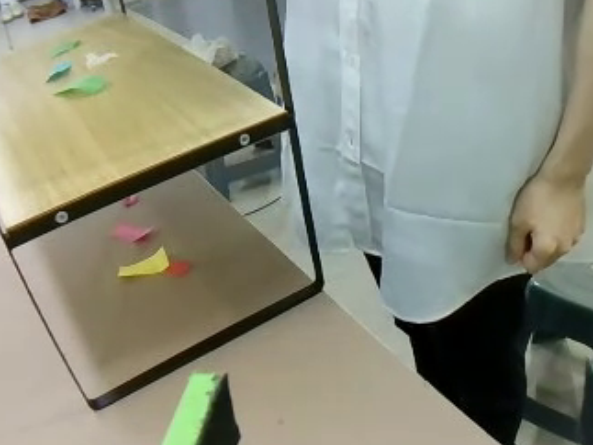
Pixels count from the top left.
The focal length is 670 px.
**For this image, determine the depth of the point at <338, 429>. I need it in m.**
It's 0.421 m away.

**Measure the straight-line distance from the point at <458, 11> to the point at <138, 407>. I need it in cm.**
Estimated: 40.1 cm.

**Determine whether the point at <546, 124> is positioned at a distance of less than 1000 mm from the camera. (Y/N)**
Y

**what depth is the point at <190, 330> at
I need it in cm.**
Around 52.3 cm.

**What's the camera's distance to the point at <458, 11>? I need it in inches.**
Roughly 20.5 in.

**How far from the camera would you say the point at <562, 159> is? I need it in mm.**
Roughly 536 mm from the viewpoint.

